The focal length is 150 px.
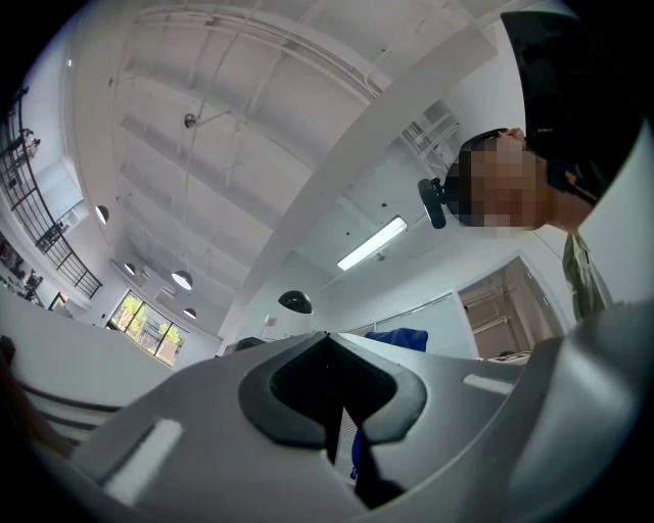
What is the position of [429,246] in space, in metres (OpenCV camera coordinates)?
(1.805, -0.230, 2.419)

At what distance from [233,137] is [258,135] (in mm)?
447

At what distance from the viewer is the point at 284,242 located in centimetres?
121.3

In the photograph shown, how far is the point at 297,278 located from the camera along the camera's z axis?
3.42 metres

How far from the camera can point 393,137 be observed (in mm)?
623

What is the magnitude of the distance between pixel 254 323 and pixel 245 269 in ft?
6.26

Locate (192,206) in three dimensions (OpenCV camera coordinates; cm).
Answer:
(-301.4, -119.0, 271.5)

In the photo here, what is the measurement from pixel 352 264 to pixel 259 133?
2.43 meters

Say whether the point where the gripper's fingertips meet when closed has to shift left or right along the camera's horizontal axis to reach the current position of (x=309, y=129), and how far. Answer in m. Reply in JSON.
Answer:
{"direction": "left", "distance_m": 0.253}

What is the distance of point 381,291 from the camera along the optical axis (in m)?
2.76

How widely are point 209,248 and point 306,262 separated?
2551mm

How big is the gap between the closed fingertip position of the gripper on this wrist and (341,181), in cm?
88.3

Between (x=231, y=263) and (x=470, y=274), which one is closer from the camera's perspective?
(x=470, y=274)

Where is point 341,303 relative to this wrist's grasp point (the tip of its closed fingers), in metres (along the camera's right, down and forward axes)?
(0.327, 0.952, 3.302)

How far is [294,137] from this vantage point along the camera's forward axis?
1826mm

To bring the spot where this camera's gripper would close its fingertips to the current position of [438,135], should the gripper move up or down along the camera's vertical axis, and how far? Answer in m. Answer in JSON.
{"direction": "up", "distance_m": 1.523}

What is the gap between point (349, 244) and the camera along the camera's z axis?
306.5cm

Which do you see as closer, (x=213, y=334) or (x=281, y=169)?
(x=281, y=169)

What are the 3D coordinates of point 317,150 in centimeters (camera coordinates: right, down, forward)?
(-14.0, -156.9, 194.2)

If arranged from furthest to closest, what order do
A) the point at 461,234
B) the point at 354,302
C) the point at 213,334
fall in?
1. the point at 213,334
2. the point at 354,302
3. the point at 461,234

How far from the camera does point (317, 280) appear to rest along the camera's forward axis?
3695 mm

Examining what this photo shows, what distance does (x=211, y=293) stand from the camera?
4.66m

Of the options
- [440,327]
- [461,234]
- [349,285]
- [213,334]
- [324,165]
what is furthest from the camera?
[213,334]

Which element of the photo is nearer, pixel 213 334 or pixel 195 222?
pixel 195 222

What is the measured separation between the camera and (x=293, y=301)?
0.26 metres

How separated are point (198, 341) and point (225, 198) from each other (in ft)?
18.54

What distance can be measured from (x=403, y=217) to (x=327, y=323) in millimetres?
2646
